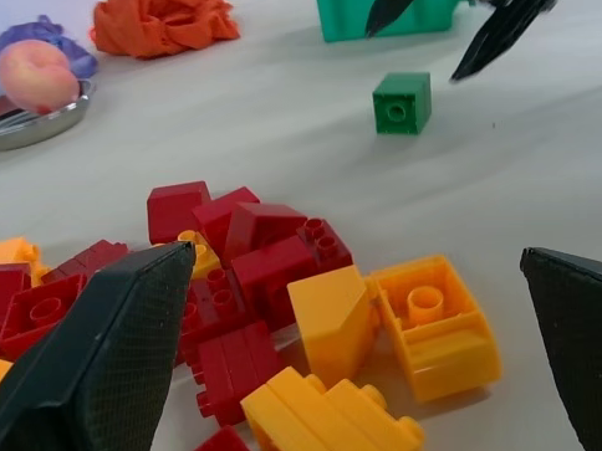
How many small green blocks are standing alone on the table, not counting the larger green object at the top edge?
Just one.

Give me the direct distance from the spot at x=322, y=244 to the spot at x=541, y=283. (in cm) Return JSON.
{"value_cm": 12.6}

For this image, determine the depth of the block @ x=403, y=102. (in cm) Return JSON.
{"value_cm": 33.2}

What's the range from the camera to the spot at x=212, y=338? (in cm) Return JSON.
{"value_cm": 19.7}

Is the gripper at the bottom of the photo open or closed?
The gripper is open, with its two black fingers wide apart.

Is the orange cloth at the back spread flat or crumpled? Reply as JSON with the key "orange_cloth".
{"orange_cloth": "crumpled"}

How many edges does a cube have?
A cube has twelve edges.

